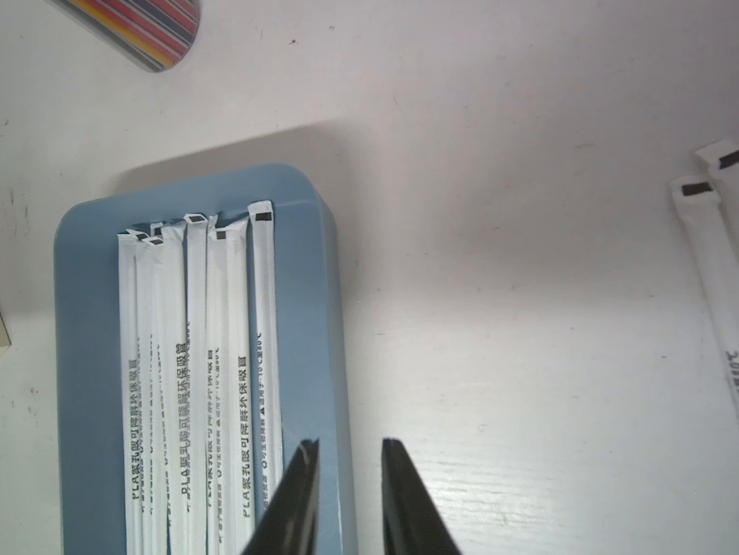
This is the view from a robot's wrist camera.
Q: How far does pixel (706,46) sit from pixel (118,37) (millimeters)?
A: 307
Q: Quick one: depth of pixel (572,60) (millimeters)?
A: 167
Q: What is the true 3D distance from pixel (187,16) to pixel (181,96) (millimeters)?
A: 46
